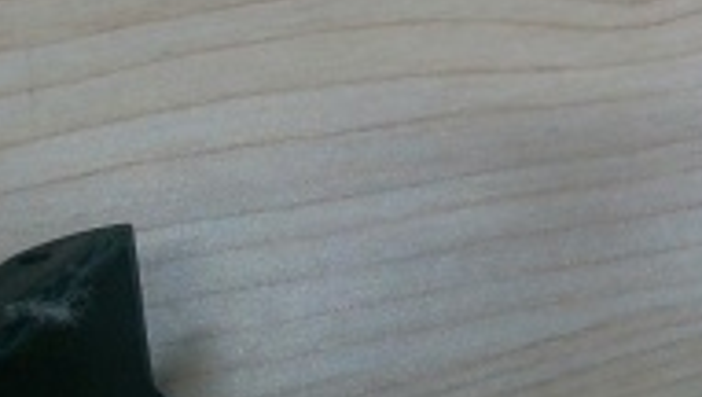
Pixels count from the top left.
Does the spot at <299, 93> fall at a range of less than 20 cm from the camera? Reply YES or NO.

YES

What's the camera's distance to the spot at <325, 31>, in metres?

I'd estimate 0.123 m.

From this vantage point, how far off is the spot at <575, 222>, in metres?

Approximately 0.104 m.

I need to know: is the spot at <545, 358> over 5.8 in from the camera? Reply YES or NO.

NO

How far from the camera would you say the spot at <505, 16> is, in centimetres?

Estimated at 12.1 cm.

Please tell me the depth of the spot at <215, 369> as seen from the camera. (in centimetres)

Depth: 10.1 cm.

